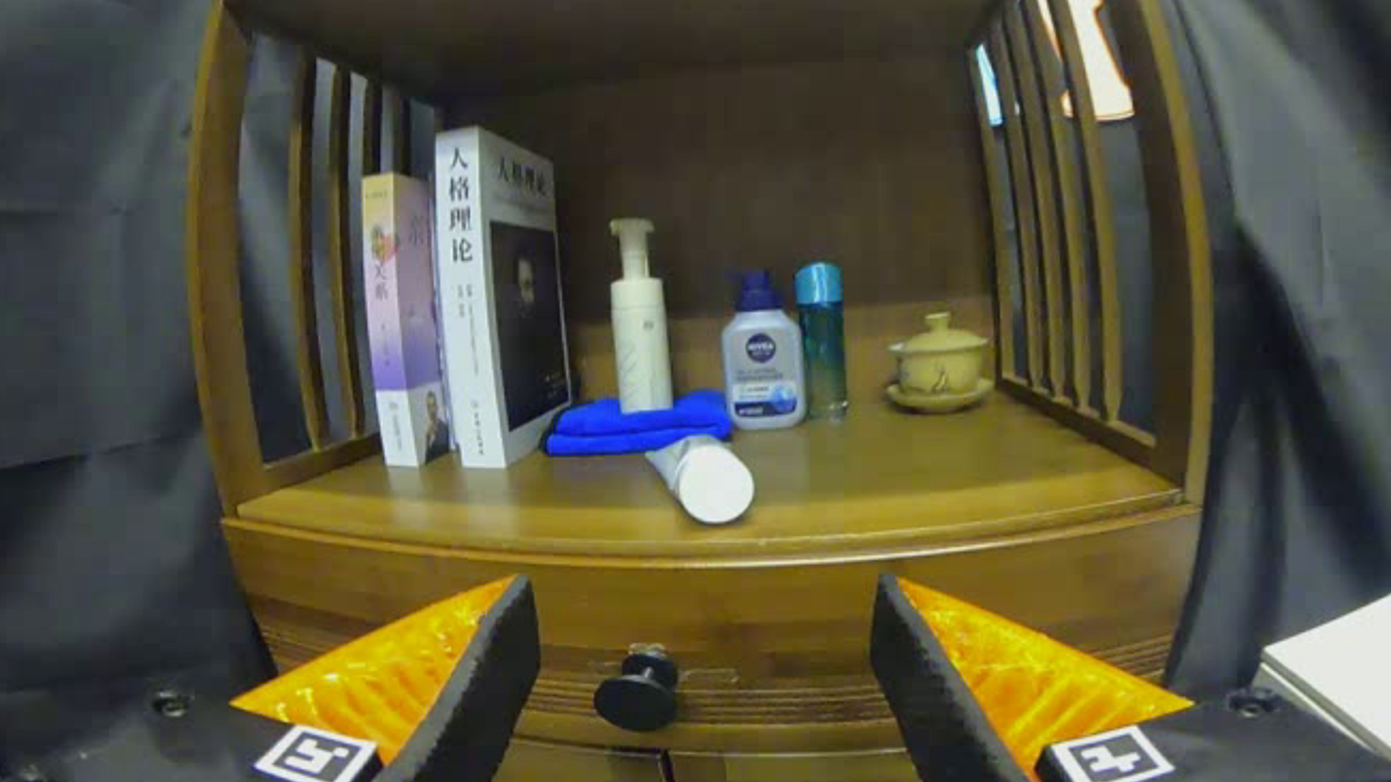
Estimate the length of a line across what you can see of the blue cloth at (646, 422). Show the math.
True span ~ 13.1 cm
Edges: (552, 431), (729, 415)
Span in pixels = sqrt((729 - 552)**2 + (431 - 415)**2) = 178 px
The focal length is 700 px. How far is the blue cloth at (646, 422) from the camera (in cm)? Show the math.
Depth = focal length * true span / span in pixels = 700 * 13.1 / 178 = 51.5 cm
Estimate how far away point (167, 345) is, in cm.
72.3
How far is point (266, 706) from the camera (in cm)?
7.4
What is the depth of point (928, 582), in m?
0.287
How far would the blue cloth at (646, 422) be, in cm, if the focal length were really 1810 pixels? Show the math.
Depth = focal length * true span / span in pixels = 1810 * 13.1 / 178 = 133.2 cm
